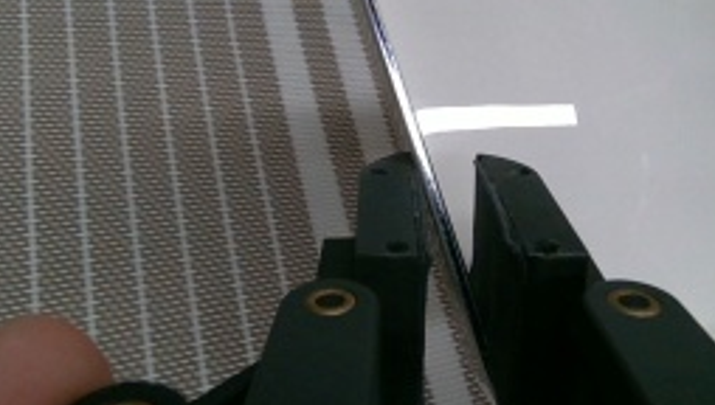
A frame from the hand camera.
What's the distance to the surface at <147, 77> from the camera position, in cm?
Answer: The depth is 19.7 cm.
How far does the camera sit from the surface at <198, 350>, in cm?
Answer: The camera is 16.7 cm from the surface at <198, 350>.
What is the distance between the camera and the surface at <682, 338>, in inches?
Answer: Roughly 2.4 in.
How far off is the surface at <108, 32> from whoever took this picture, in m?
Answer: About 0.201 m.
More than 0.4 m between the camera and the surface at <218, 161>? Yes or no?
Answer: No.
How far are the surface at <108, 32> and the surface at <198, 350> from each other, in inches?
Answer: About 4.2 in, straight-line.
